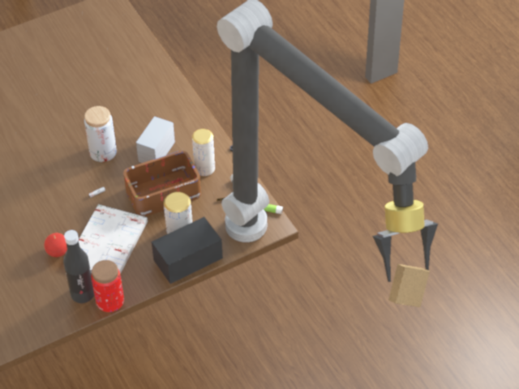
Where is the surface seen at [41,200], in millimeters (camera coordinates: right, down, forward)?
(-567, 16, 3425)

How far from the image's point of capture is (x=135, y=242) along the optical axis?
332.0 cm

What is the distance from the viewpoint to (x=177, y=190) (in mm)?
3362

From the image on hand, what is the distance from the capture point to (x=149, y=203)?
3354mm

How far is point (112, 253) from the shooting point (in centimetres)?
329.1

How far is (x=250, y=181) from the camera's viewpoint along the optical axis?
10.418 ft

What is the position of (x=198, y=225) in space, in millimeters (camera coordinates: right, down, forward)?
(-152, 78, 3263)

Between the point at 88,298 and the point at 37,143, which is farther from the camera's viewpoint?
the point at 37,143

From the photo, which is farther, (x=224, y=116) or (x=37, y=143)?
(x=224, y=116)

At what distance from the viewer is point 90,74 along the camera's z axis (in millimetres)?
3720

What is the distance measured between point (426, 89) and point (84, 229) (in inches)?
70.48

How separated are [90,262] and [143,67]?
2.333 feet

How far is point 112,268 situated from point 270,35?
0.71 metres

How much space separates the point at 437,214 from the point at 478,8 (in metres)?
1.03

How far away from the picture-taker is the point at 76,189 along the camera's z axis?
3448 millimetres

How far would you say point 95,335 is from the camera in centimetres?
405.6

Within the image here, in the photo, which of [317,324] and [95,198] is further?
[317,324]

